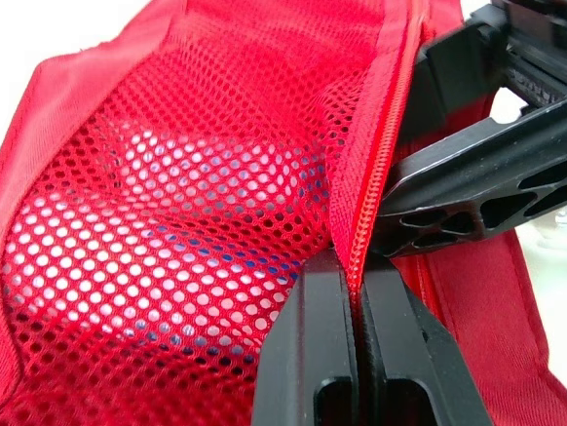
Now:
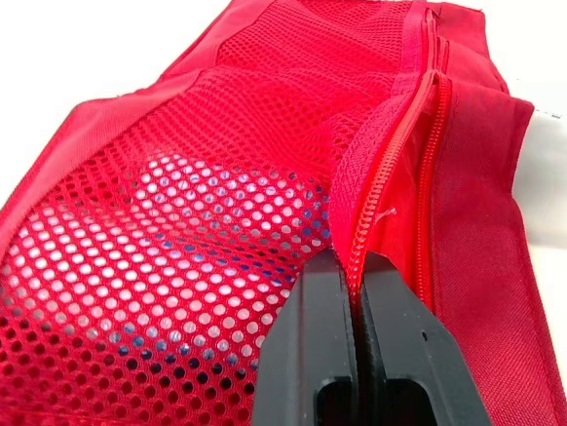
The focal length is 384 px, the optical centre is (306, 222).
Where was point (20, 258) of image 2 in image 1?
moved
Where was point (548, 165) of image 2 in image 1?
hidden
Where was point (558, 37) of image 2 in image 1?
hidden
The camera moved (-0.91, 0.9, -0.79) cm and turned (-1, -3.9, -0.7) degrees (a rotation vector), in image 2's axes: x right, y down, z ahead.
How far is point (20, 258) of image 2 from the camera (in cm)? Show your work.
Same point in image 1: it moved, so can't triangulate
Depth ≈ 10.5 cm
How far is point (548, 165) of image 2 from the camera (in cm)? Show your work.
Same point in image 1: hidden, so can't triangulate
Depth ≈ 16.6 cm
